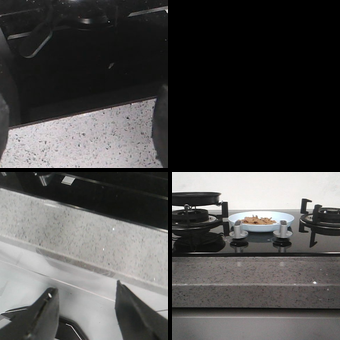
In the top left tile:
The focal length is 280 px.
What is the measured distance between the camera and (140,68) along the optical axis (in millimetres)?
316

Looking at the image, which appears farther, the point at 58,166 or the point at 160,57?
the point at 160,57

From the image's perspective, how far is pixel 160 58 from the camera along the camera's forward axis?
321 millimetres

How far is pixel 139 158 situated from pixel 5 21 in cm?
22.5

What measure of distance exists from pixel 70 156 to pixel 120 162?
1.85 inches

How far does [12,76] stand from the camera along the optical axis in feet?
1.045

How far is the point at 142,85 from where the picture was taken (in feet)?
1.009

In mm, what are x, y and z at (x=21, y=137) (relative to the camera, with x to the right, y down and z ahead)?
(-62, 52, 289)

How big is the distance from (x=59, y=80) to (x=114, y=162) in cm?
10.1

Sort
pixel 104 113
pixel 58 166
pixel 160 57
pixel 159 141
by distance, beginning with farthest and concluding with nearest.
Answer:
pixel 160 57 > pixel 104 113 > pixel 58 166 > pixel 159 141

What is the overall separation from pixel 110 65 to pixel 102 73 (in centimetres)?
1.4

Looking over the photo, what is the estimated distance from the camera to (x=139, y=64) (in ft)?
1.045

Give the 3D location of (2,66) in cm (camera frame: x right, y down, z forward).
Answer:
(-9.3, -2.0, 32.5)

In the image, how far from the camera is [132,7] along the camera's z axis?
0.356 meters

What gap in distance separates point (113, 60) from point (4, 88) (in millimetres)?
124

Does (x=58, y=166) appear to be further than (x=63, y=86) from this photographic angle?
No

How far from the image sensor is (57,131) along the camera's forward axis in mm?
290

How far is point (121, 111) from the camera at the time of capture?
0.973 feet

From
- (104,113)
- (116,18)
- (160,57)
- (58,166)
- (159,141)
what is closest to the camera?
(159,141)

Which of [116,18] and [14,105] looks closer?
[14,105]

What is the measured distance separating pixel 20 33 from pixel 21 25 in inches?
0.45

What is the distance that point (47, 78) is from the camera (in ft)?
1.035

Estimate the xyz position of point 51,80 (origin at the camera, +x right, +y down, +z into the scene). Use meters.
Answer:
(-0.035, -0.004, 0.314)
